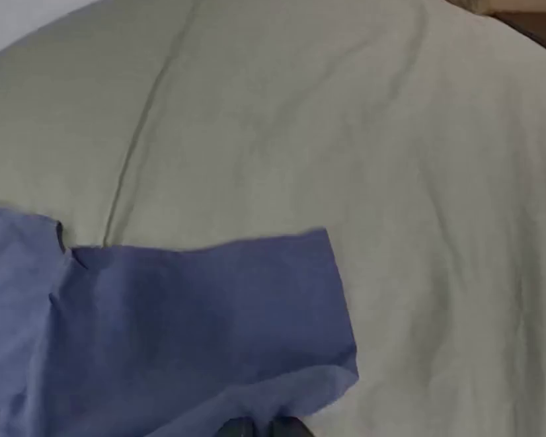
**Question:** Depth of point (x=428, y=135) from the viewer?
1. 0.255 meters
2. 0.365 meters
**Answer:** 1. 0.255 meters

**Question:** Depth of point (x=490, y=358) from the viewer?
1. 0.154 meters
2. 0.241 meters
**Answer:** 1. 0.154 meters

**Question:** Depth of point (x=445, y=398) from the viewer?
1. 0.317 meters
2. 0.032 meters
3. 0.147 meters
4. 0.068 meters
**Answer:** 3. 0.147 meters

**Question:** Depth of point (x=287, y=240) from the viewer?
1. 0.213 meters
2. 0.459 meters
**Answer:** 1. 0.213 meters

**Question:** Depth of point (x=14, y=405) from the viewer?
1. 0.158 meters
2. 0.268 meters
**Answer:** 1. 0.158 meters

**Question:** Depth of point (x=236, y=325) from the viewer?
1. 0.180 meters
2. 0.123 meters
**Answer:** 1. 0.180 meters

